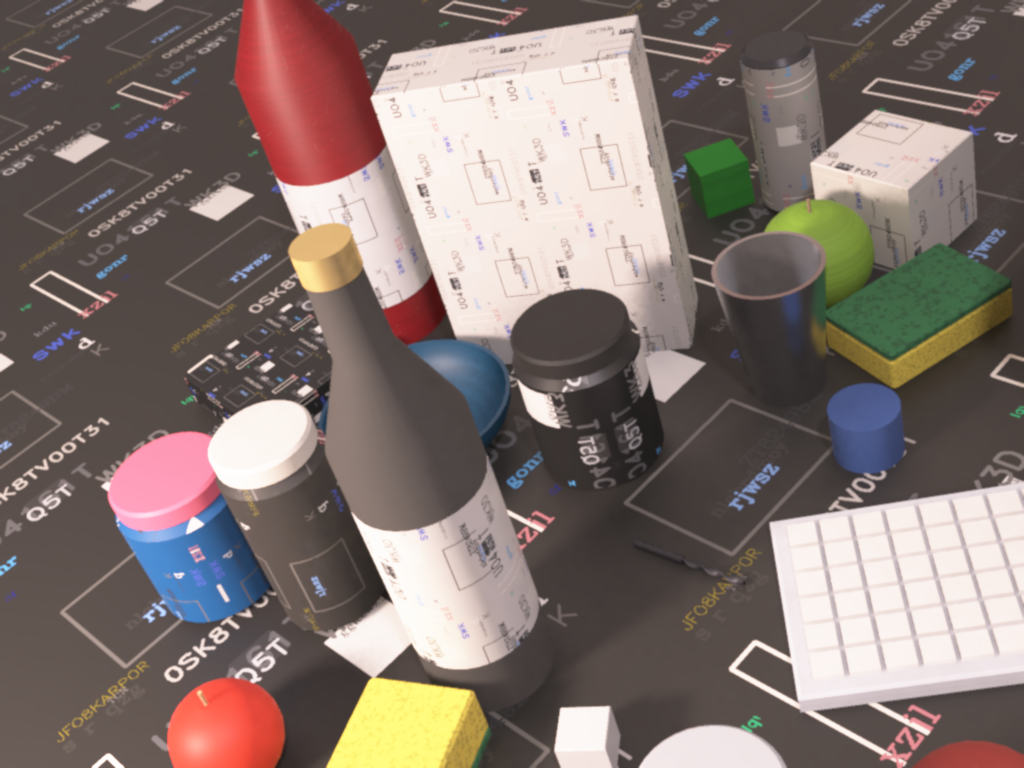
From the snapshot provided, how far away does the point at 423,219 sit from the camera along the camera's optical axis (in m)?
0.945

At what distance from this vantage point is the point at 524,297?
3.199ft

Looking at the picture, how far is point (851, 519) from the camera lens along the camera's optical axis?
2.629ft

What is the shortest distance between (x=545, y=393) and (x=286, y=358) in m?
0.285

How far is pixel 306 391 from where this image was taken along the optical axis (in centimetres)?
101.2

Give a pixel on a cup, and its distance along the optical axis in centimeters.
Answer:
[778, 322], 85.3 centimeters

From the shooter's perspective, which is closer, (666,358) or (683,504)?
(683,504)

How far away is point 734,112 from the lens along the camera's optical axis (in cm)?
121.4

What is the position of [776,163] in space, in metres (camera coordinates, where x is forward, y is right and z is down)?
(1.043, 0.200, -0.167)

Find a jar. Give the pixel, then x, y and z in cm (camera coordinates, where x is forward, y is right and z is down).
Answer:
[185,529], at (83.7, -19.8, 8.8)

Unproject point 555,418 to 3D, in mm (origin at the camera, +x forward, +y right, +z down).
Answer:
(855, 27, 21)

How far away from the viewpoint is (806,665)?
73.2 centimetres

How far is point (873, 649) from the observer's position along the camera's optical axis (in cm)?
72.5

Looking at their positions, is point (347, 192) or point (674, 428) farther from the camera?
point (347, 192)

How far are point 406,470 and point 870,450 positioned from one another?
31.6 cm

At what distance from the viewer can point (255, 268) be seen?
121.9cm

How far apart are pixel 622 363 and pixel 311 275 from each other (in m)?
0.274

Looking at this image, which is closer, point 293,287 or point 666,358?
point 666,358

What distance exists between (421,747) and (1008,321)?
19.06 inches
